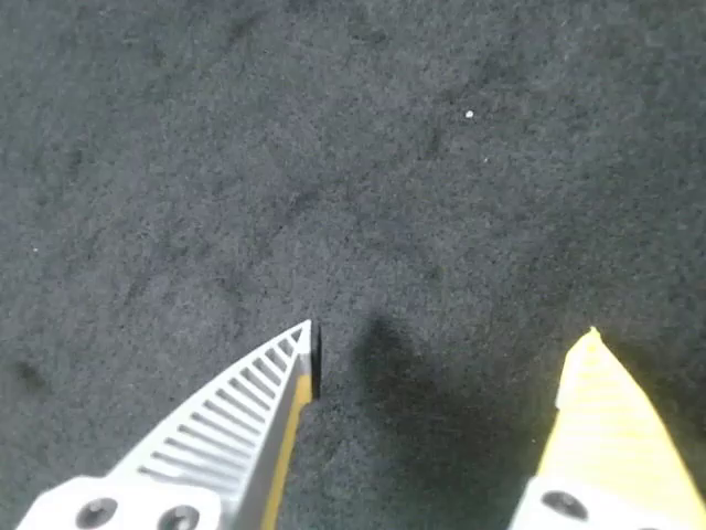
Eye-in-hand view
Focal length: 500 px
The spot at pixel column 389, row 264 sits 0.136 m from the camera.
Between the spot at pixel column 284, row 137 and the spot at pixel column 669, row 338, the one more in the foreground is the spot at pixel column 669, row 338.
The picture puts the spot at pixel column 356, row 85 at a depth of 0.142 m.
